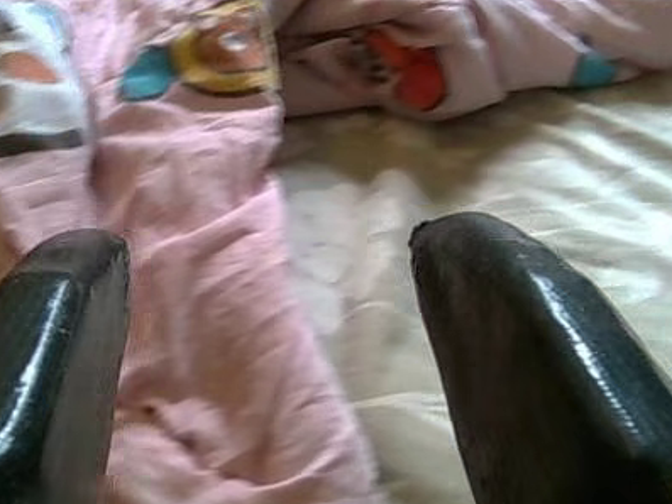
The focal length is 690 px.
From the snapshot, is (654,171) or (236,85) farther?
(654,171)

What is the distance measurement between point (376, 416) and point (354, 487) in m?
0.042

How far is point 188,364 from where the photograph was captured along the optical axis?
0.250 meters

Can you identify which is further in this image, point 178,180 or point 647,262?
point 647,262

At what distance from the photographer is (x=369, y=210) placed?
0.359 metres

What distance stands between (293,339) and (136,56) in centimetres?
20.0

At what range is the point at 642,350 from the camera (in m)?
0.067

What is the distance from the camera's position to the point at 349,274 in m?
0.322

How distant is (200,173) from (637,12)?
317 mm

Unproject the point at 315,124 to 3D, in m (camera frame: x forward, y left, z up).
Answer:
(0.417, 0.014, 0.078)

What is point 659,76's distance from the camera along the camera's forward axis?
0.471 meters

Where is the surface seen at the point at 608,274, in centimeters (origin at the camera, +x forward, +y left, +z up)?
(33.5, -12.8, -1.1)

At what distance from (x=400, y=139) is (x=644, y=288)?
156 millimetres

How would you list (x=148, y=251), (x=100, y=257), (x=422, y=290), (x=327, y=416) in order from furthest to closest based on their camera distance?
(x=148, y=251) → (x=327, y=416) → (x=422, y=290) → (x=100, y=257)

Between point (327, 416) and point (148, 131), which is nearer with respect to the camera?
point (327, 416)

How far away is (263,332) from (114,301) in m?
0.170

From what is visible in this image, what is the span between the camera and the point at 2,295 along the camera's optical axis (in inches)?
2.65

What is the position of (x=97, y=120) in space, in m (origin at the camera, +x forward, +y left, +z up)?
(0.332, 0.121, 0.067)

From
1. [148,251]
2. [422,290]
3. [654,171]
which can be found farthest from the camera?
[654,171]

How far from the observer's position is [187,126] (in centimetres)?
32.4

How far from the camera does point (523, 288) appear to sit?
0.237ft

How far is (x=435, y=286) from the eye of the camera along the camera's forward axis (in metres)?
0.096

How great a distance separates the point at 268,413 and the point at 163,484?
44 millimetres
